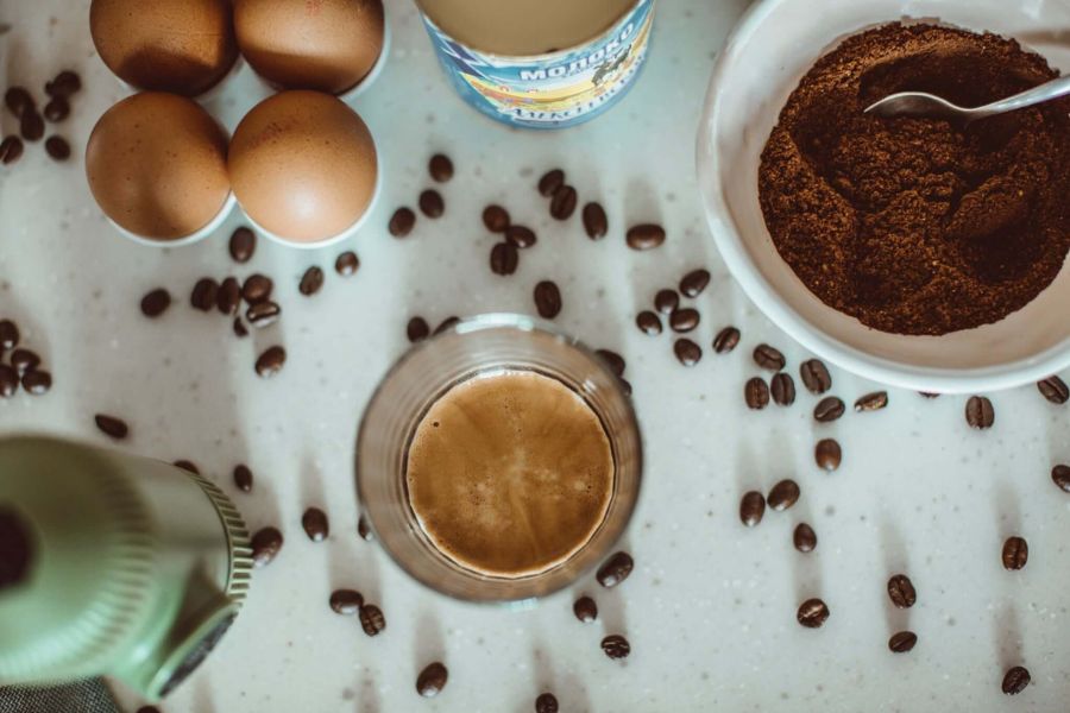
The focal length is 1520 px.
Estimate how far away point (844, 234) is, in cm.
42.6
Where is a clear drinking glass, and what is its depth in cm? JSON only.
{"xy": [435, 383], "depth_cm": 43.6}
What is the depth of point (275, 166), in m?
0.416
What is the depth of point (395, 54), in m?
0.463
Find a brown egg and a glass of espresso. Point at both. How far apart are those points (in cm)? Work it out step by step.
Brown egg: at (303, 165), depth ≈ 41.6 cm
Glass of espresso: at (499, 460), depth ≈ 42.7 cm
Offset in the image plane ≈ 9.8 cm
Depth offset = 42.7 − 41.6 = 1.1 cm
Distance = √(offset in the image plane² + depth offset²) = √(9.8² + 1.1²) = 9.9 cm
